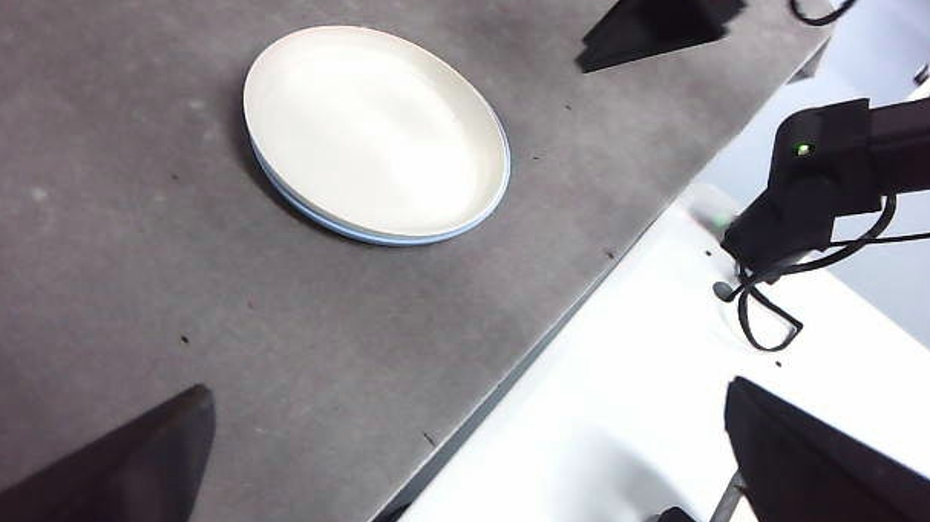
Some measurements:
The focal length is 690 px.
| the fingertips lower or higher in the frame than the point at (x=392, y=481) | Higher |
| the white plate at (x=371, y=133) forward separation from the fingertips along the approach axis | 0.43 m |
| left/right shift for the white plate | Left by 0.08 m |
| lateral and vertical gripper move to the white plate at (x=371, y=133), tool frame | Left by 0.08 m; down by 0.05 m |
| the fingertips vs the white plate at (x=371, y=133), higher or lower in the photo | Lower |
